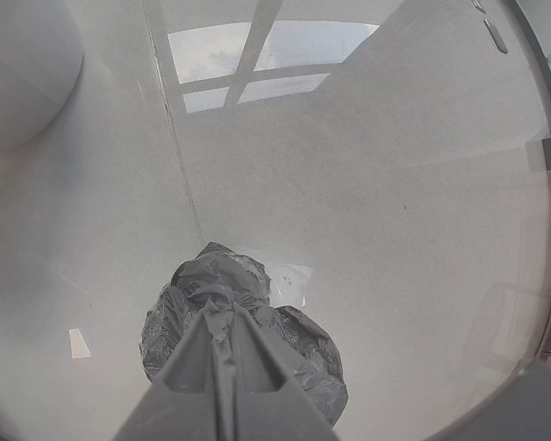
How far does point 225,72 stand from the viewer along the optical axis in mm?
194

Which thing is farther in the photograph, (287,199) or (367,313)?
(367,313)

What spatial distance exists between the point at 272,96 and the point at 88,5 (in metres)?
0.263

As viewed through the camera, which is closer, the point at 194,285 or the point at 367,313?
the point at 194,285

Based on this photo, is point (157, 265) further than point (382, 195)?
No

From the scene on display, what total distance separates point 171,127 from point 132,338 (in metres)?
0.216

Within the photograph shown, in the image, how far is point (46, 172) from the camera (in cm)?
14.1

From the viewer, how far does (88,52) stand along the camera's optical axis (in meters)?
0.141

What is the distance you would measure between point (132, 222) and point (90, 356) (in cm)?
16.2

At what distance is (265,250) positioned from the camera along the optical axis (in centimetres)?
22.0

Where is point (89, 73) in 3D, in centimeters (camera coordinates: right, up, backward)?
(-18.5, 15.0, -14.6)

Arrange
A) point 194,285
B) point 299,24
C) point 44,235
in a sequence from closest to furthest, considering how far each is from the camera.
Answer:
point 194,285, point 44,235, point 299,24

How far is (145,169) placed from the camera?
0.177 meters

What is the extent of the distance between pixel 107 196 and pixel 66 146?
7.1 centimetres

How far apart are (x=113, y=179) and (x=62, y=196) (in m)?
0.058

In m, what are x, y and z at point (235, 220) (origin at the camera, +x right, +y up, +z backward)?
(-0.038, 0.000, -0.208)

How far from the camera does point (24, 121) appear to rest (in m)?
0.099

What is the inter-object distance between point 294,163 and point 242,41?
148mm

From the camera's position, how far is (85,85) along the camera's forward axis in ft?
0.479

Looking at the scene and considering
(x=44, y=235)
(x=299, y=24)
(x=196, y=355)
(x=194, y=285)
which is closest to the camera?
(x=196, y=355)

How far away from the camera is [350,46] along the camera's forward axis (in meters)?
0.243

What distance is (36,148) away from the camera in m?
0.134

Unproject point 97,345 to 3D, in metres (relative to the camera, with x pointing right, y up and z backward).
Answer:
(-0.173, -0.139, -0.170)
